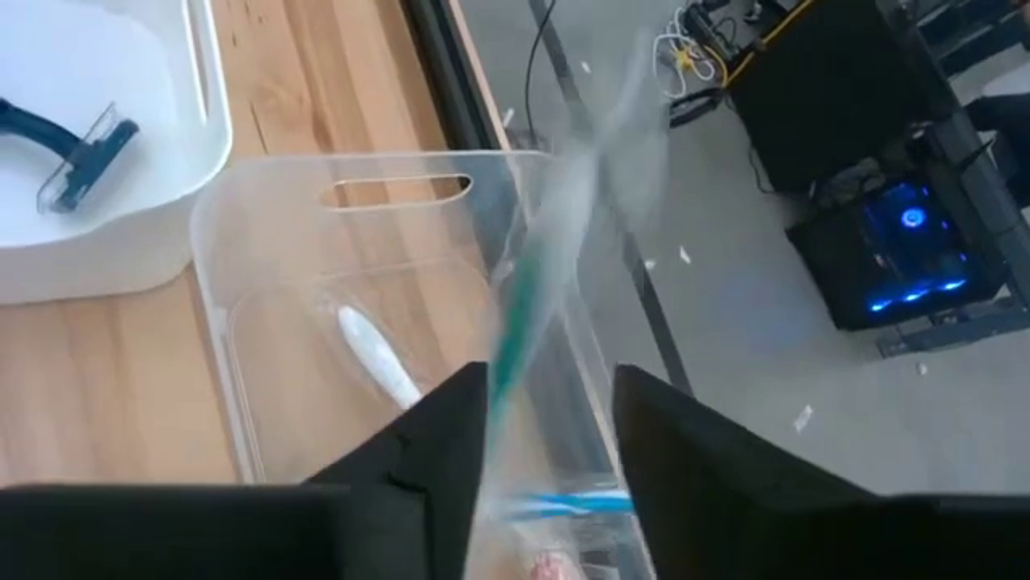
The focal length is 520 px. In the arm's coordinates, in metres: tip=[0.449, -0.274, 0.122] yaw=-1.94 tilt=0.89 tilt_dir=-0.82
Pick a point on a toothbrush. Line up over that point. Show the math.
Toothbrush: at (366, 340)
Spot straight below the gripper: (385, 449)
Offset right in the picture ≈ -0.016 m
Offset up in the picture ≈ 0.040 m
Picture right, in the arm's axes = (cos(yaw), sin(yaw)) = (cos(-1.94), sin(-1.94)) = (-0.361, -0.933)
Picture up, in the arm's axes = (-sin(yaw), cos(yaw)) = (0.933, -0.361)
Move = offset right * picture right + offset up * picture up = -0.016 * (-0.361, -0.933) + 0.040 * (0.933, -0.361) = (0.043, 0.000) m
Target = tip + move = (0.449, -0.274) + (0.043, 0.000) = (0.492, -0.274) m
Distance to move = sqrt(0.043^2 + 0.000^2) = 0.043 m
Lined up before moving (within 0.02 m)? 0.043 >= 0.02, so no
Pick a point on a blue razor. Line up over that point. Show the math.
Blue razor: at (90, 152)
Spot straight below the gripper: (385, 449)
Offset right in the picture ≈ -0.119 m
Offset up in the picture ≈ 0.088 m
Picture right, in the arm's axes = (cos(yaw), sin(yaw)) = (cos(-1.94), sin(-1.94)) = (-0.361, -0.933)
Picture up, in the arm's axes = (-sin(yaw), cos(yaw)) = (0.933, -0.361)
Move = offset right * picture right + offset up * picture up = -0.119 * (-0.361, -0.933) + 0.088 * (0.933, -0.361) = (0.125, 0.079) m
Target = tip + move = (0.449, -0.274) + (0.125, 0.079) = (0.574, -0.195) m
Distance to move = sqrt(0.125^2 + 0.079^2) = 0.148 m
Lined up before moving (within 0.02 m)? 0.148 >= 0.02, so no
